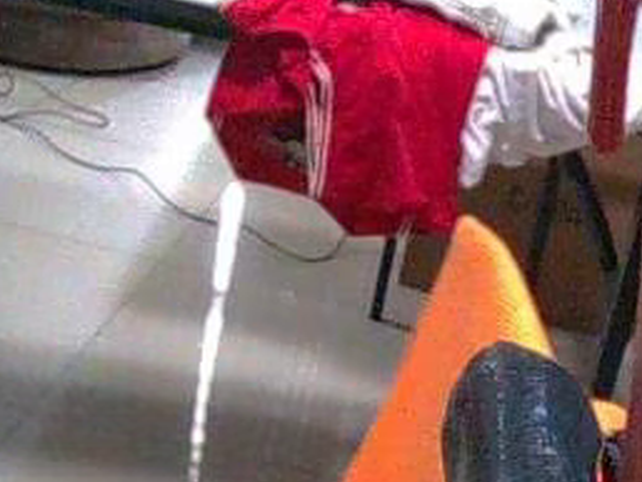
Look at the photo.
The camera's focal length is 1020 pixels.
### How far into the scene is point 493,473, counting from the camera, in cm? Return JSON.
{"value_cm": 7.2}

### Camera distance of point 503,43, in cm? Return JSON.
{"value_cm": 91.1}

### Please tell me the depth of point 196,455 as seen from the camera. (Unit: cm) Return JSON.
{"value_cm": 136.9}

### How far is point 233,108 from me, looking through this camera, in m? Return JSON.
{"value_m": 0.885}

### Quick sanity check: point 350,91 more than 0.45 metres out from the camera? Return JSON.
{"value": true}

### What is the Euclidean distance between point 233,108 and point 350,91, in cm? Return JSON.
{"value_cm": 9.9}

